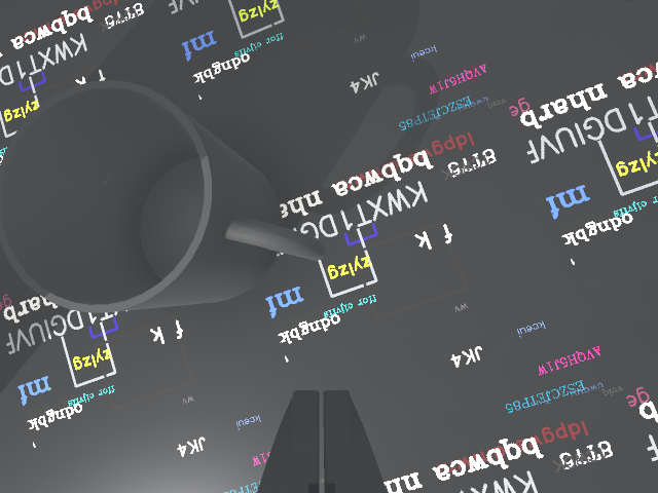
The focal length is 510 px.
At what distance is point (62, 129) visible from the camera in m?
0.217

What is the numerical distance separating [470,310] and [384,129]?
11.3 centimetres

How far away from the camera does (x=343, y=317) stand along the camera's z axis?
291 millimetres

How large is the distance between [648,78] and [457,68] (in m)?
0.101

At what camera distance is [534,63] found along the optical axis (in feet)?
0.938

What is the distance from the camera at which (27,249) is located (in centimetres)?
20.9

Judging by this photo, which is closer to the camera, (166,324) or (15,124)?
(166,324)

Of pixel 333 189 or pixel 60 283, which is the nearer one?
pixel 60 283

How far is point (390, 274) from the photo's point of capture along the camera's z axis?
0.289 metres

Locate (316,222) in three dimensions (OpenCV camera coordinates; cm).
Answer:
(-0.7, -1.4, 29.7)

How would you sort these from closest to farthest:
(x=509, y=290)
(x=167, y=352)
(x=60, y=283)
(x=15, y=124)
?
1. (x=60, y=283)
2. (x=509, y=290)
3. (x=167, y=352)
4. (x=15, y=124)

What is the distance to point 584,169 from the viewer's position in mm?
278

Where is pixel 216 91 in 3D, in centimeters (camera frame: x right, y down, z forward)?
(-6.8, -9.4, 31.2)

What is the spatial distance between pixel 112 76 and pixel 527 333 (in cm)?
29.0

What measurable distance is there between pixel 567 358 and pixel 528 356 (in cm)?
1.9

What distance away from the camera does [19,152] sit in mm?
206

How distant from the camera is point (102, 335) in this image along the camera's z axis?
31.1 cm
